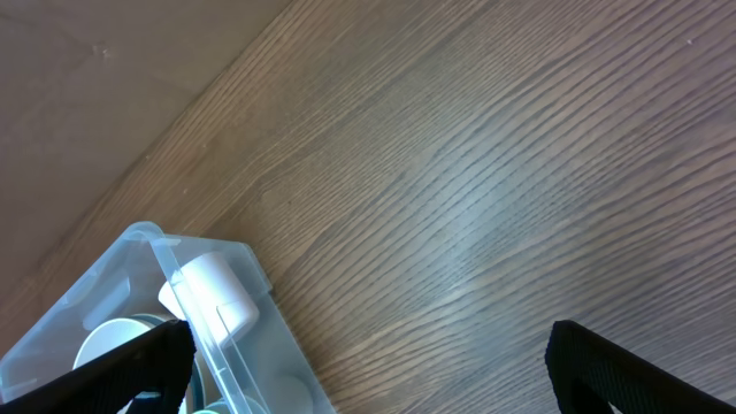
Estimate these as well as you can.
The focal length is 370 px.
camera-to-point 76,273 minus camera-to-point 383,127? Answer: ~18.9 centimetres
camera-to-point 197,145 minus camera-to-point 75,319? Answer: ~10.0 centimetres
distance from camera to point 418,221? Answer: ~37.2 centimetres
